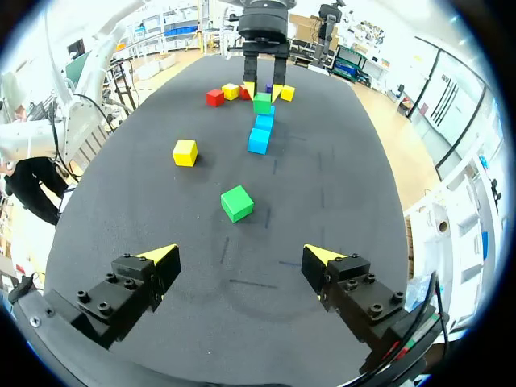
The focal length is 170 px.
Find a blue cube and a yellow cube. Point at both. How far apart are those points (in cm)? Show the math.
Blue cube: at (259, 139), depth ≈ 26.6 cm
Yellow cube: at (185, 151), depth ≈ 24.1 cm
Gap in the image plane ≈ 11.4 cm
Depth gap = 26.6 - 24.1 = 2.5 cm
Distance = sqrt(gap in the image plane^2 + depth gap^2) = sqrt(11.4^2 + 2.5^2) = 11.7 cm
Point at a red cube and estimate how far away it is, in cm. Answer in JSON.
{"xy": [215, 96], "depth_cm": 33.4}
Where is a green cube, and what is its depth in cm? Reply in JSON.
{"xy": [262, 101], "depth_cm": 26.7}
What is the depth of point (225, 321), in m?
0.154
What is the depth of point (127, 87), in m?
1.068
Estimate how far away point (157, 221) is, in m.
0.212
